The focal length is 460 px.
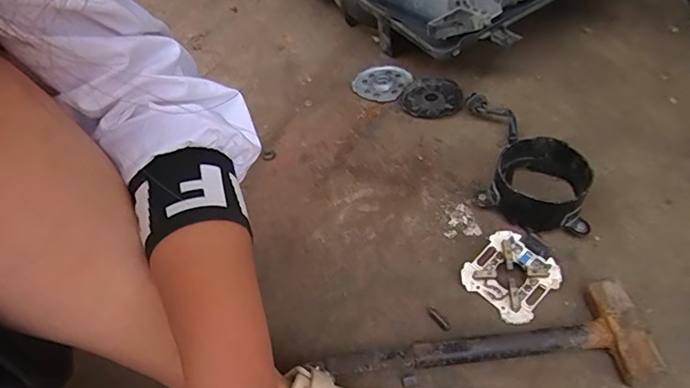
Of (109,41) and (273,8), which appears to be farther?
(273,8)

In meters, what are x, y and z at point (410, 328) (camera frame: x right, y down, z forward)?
(0.074, 0.152, 0.514)

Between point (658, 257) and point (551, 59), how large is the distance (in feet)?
1.365

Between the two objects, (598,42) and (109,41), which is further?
(598,42)

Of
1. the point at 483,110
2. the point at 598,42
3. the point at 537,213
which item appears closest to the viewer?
the point at 537,213

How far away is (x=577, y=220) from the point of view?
0.554 metres

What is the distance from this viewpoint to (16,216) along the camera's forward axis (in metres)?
0.213

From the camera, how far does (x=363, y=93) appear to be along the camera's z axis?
2.732 feet

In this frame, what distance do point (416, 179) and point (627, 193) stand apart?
0.272 meters

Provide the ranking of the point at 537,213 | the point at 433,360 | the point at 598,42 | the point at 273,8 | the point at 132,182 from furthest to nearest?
1. the point at 273,8
2. the point at 598,42
3. the point at 537,213
4. the point at 433,360
5. the point at 132,182

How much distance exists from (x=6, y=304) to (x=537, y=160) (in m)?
0.596

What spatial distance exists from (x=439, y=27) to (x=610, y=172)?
0.339 meters

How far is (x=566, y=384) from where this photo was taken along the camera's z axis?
45.5cm

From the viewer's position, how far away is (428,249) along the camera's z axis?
0.579 metres

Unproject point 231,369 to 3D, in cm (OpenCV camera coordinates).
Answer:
(-5.1, 7.8, 20.2)

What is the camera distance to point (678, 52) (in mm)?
744

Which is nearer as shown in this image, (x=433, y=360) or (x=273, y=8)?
(x=433, y=360)

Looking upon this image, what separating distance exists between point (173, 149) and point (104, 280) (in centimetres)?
8.3

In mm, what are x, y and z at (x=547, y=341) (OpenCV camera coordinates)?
(203, 149, 459)

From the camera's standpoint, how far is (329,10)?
1050 millimetres

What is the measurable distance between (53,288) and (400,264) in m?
0.402

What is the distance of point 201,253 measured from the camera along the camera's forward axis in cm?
23.9

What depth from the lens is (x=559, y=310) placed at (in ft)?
1.650
